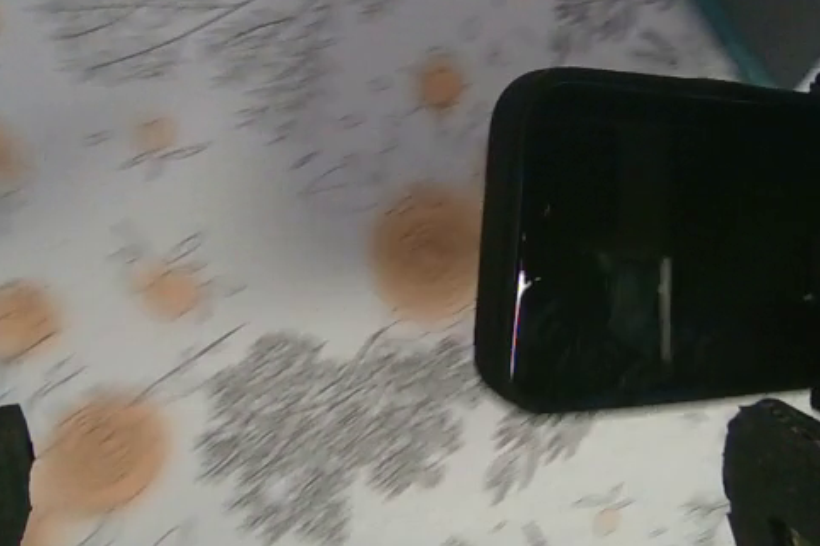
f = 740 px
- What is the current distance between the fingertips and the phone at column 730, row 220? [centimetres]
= 11.8
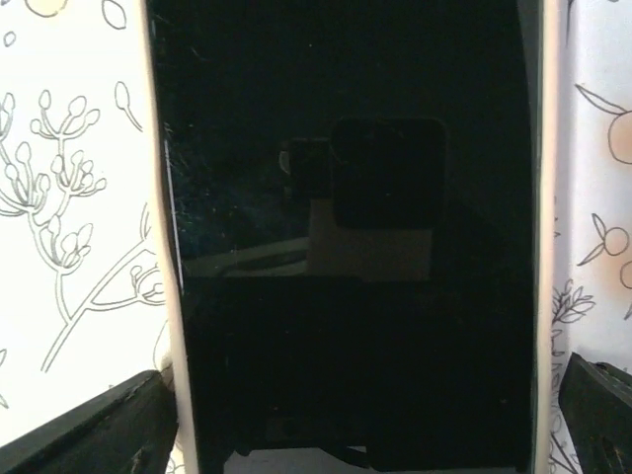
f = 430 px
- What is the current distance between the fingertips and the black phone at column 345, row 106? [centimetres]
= 6.2
